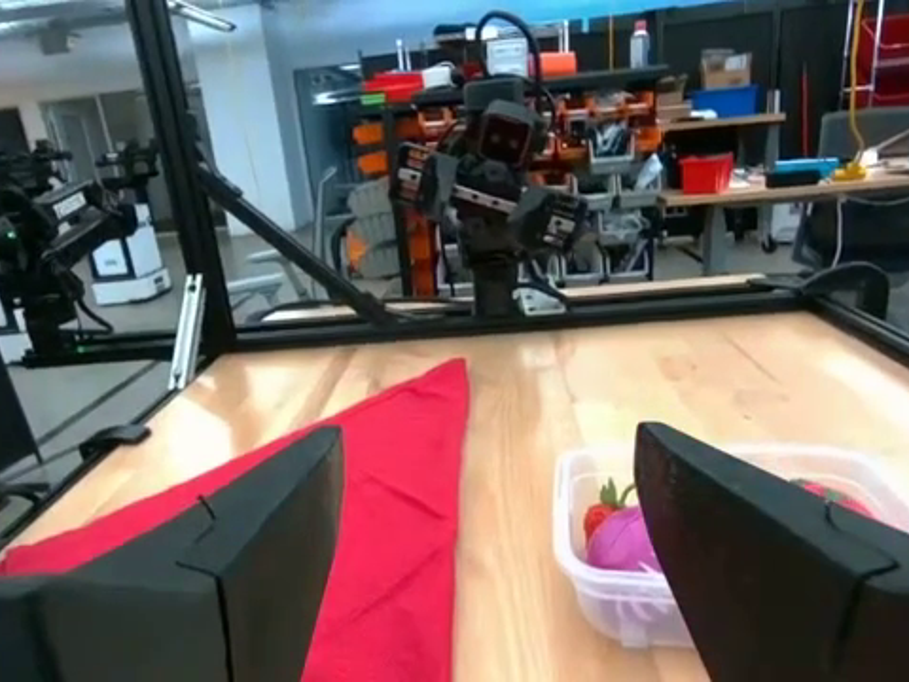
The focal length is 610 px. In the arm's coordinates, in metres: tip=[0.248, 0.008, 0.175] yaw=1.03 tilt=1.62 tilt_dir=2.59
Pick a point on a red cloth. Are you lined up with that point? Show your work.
Red cloth: pixel (381, 637)
Where the gripper would land, going straight down: below the picture
Offset right in the picture ≈ -0.054 m
Offset up in the picture ≈ 0.154 m
Picture right, in the arm's axes = (cos(yaw), sin(yaw)) = (cos(1.03), sin(1.03)) = (0.515, 0.857)
Picture up, in the arm's axes = (-sin(yaw), cos(yaw)) = (-0.857, 0.515)
Move = offset right * picture right + offset up * picture up = -0.054 * (0.515, 0.857) + 0.154 * (-0.857, 0.515) = (-0.160, 0.033) m
Goal = tip + move = (0.248, 0.008) + (-0.160, 0.033) = (0.088, 0.041) m
Distance to move = sqrt((-0.160)^2 + 0.033^2) = 0.163 m
Lined up (within 0.02 m)? 0.163 >= 0.02, so no
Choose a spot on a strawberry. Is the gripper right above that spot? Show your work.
Strawberry: pixel (612, 499)
Where the gripper would land, going straight down: below the picture
Offset right in the picture ≈ 0.082 m
Offset up in the picture ≈ 0.214 m
Picture right, in the arm's axes = (cos(yaw), sin(yaw)) = (cos(1.03), sin(1.03)) = (0.515, 0.857)
Picture up, in the arm's axes = (-sin(yaw), cos(yaw)) = (-0.857, 0.515)
Move = offset right * picture right + offset up * picture up = 0.082 * (0.515, 0.857) + 0.214 * (-0.857, 0.515) = (-0.141, 0.180) m
Goal = tip + move = (0.248, 0.008) + (-0.141, 0.180) = (0.107, 0.188) m
Distance to move = sqrt((-0.141)^2 + 0.180^2) = 0.229 m
Lined up (within 0.02 m)? 0.229 >= 0.02, so no
